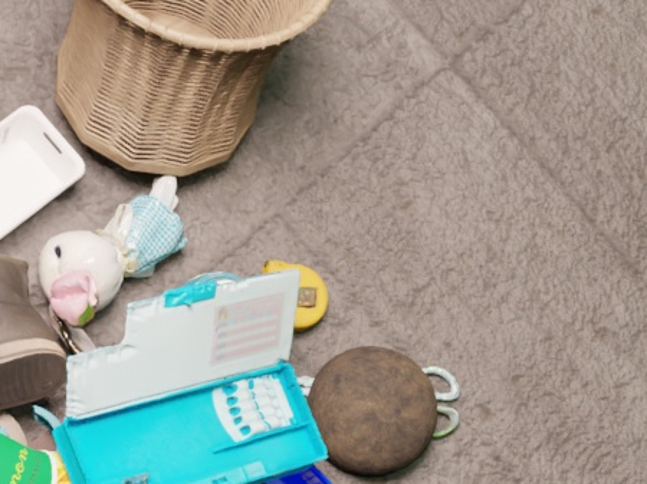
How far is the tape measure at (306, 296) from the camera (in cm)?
121.6
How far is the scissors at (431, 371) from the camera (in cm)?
122.3
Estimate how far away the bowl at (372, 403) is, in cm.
118.8
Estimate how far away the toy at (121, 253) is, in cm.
115.4
